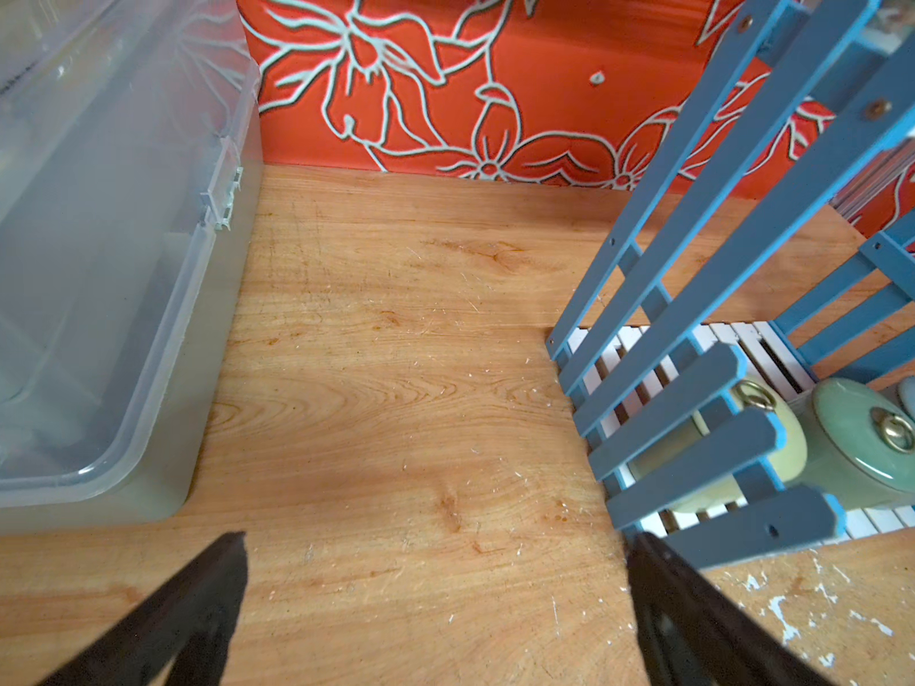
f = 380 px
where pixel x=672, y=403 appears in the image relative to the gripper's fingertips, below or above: above
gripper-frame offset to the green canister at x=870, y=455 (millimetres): 285 to the right; 93 down; 126 forward
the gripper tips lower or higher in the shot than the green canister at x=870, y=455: lower
